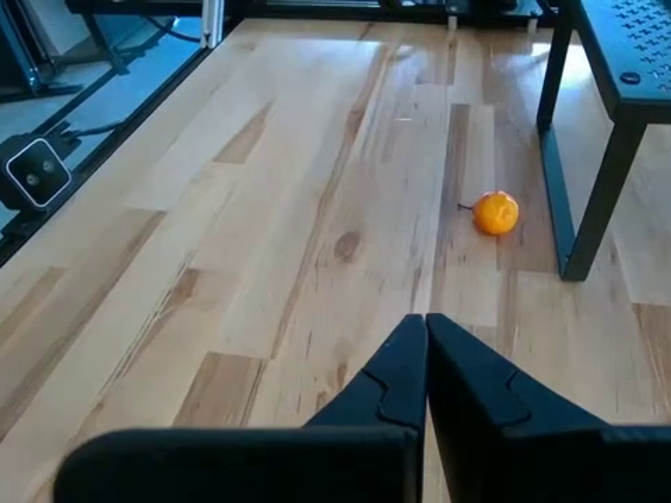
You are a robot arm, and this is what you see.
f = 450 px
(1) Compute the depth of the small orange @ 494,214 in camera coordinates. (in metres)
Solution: 0.317 metres.
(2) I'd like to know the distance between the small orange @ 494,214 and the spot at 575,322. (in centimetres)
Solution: 9.2 centimetres.
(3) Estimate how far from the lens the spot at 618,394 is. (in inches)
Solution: 9.3 inches.
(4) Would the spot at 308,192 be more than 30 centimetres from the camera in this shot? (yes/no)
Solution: Yes.
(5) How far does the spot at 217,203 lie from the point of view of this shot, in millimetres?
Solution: 389 millimetres.
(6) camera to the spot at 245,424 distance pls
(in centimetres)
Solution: 25.3 centimetres.
